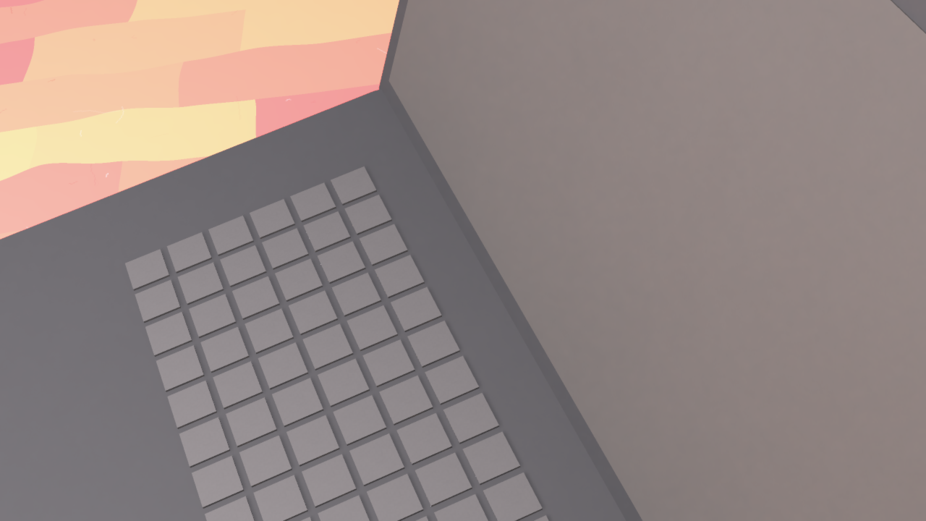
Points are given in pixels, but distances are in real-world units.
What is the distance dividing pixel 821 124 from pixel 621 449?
0.494 ft

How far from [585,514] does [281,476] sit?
0.373ft

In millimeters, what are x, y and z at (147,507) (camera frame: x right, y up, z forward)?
(-117, -91, 475)

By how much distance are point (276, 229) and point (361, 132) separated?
6.4cm

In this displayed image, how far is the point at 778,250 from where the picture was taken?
0.36 meters

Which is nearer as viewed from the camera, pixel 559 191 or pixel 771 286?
pixel 771 286

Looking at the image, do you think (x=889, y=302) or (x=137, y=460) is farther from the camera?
(x=137, y=460)

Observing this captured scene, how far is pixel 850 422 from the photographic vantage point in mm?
337

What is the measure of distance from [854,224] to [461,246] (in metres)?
0.23

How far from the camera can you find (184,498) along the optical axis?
475 millimetres

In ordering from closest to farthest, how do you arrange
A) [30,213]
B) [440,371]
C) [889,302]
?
[889,302]
[440,371]
[30,213]

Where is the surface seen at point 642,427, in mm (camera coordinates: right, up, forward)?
(60, -55, 427)

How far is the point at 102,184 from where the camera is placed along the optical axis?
1.973 ft

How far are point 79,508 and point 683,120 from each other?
0.27m

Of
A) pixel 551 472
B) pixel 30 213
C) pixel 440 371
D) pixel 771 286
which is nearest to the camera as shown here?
pixel 771 286

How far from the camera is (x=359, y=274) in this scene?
0.53 m

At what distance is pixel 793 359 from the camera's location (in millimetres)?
355

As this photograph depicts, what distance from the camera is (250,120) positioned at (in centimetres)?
61.4

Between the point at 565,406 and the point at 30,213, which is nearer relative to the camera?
the point at 565,406

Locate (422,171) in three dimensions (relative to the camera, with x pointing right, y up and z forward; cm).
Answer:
(-1.8, 3.9, 56.0)

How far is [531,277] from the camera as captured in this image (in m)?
0.48

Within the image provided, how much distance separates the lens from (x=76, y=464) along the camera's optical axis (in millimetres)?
491

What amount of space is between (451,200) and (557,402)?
0.11 m
